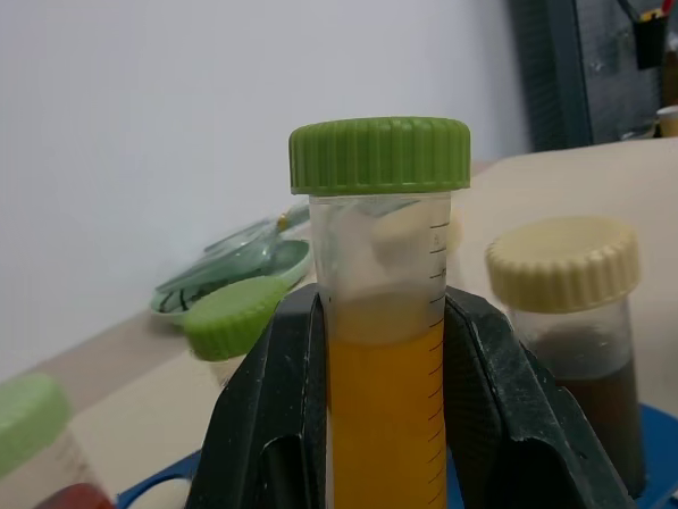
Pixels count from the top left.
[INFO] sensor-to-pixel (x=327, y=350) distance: 8.7 cm.
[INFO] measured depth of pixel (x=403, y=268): 7.7 cm.
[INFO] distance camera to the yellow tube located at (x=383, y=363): 8.0 cm.
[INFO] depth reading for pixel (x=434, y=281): 8.0 cm.
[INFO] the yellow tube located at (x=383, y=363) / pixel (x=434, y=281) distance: 1.7 cm.
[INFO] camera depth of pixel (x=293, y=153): 7.8 cm.
